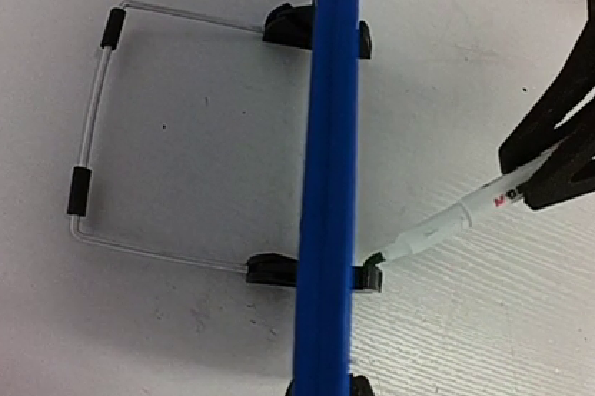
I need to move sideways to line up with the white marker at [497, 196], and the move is 51 mm right.
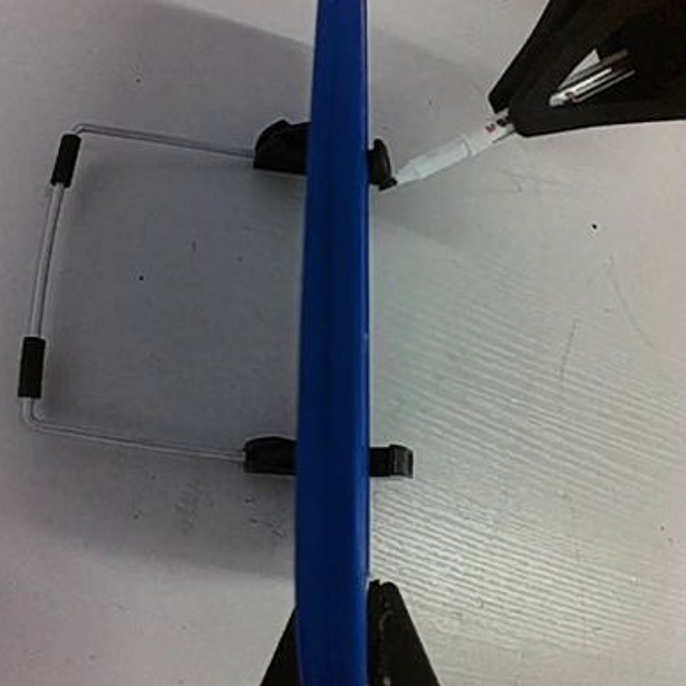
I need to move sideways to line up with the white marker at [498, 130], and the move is 52 mm right.
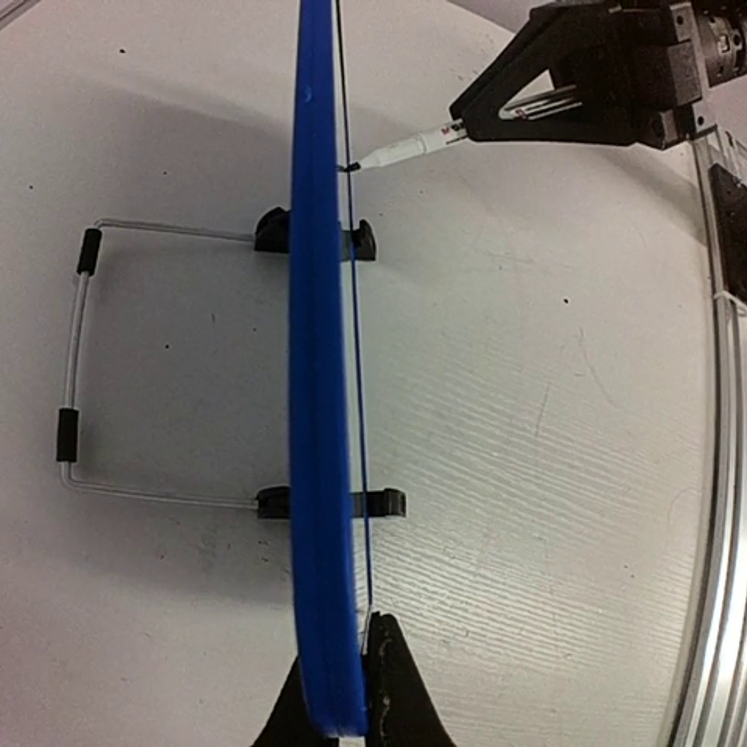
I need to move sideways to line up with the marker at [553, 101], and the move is 87 mm right.
